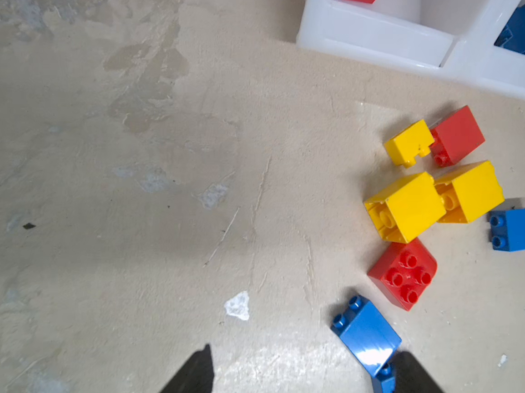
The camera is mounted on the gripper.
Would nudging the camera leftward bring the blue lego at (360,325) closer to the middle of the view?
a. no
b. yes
a. no
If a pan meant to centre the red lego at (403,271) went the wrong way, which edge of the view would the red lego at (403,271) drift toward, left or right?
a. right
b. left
a. right
